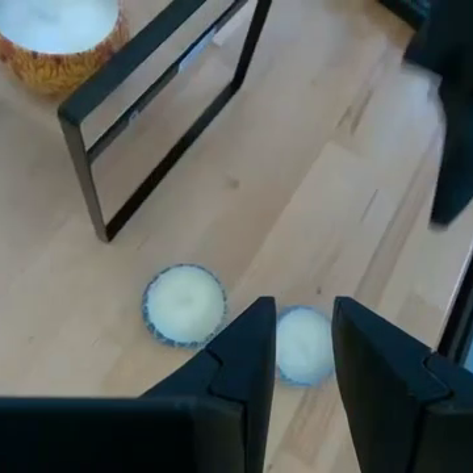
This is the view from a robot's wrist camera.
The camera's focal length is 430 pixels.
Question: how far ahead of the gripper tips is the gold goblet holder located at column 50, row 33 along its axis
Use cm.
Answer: ~10.7 centimeters

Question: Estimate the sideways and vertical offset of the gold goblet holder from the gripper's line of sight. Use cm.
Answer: Left 10.3 centimeters and up 7.8 centimeters

